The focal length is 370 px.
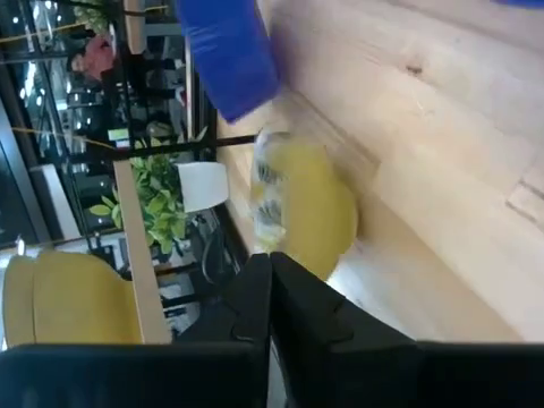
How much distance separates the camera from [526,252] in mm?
156

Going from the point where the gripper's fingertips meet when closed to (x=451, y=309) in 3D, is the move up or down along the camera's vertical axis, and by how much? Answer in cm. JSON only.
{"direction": "down", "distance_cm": 3.4}

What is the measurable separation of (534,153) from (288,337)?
12.4cm

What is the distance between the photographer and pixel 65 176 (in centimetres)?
376.0

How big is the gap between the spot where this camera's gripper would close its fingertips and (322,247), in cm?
12.8

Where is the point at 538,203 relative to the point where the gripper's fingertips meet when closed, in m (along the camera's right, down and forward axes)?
(0.101, -0.020, 0.038)

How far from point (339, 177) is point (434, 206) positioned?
8.7 centimetres

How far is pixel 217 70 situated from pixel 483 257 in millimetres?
210

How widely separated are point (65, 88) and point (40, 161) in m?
0.815

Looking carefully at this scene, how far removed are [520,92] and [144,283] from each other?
0.196 m

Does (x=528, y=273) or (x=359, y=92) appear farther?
(x=359, y=92)

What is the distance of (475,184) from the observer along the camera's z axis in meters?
0.171

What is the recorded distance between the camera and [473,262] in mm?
180

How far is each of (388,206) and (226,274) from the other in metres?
0.354

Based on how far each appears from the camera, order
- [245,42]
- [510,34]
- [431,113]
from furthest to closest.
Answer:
[245,42] > [431,113] > [510,34]

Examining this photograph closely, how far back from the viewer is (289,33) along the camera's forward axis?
0.302 metres

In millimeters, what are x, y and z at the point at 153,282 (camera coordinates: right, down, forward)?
(-68, 45, 204)

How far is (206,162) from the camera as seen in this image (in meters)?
0.539

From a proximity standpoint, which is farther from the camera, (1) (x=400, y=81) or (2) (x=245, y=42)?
(2) (x=245, y=42)

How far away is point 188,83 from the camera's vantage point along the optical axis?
622mm

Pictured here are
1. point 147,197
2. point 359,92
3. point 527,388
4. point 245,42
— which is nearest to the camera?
point 527,388

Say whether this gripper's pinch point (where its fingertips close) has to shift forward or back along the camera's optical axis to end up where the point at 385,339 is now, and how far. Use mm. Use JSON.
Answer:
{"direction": "back", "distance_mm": 50}

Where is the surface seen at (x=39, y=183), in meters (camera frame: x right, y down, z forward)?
(-2.501, -0.226, 3.706)

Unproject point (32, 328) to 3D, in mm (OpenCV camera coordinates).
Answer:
(-139, 72, 199)

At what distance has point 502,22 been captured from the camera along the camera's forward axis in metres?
0.148

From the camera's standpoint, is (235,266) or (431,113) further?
(235,266)

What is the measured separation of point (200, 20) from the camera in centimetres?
25.6
